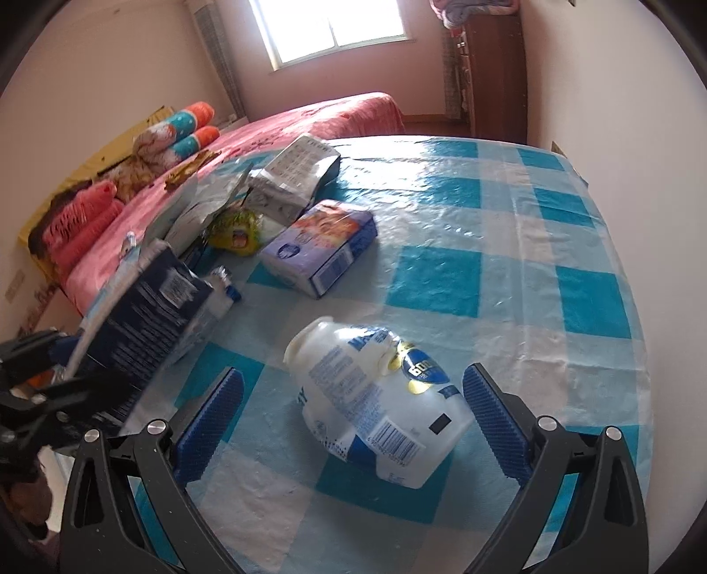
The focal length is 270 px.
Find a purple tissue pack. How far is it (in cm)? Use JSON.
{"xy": [320, 246], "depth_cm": 17.3}
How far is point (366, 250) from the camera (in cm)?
20.0
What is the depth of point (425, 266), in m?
0.177
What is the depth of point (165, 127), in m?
1.357
